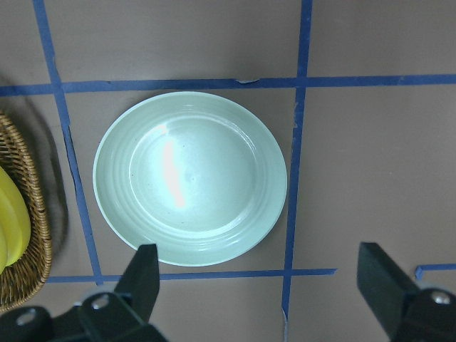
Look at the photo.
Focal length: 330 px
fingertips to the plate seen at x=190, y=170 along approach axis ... 19.8 centimetres
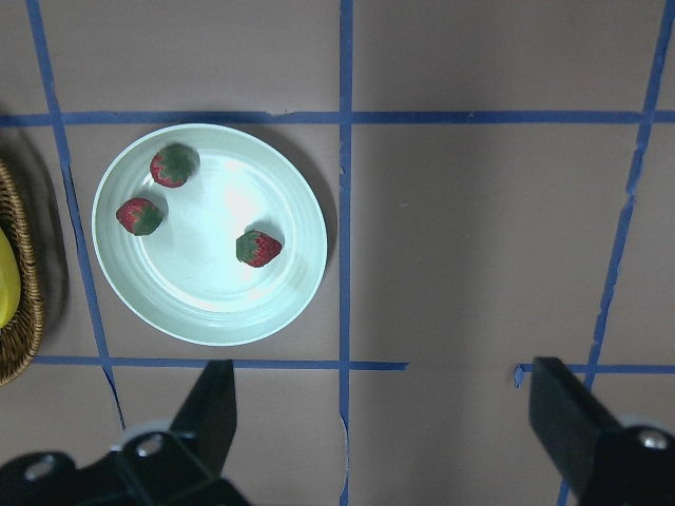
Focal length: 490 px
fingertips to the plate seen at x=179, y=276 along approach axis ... 27.9 centimetres
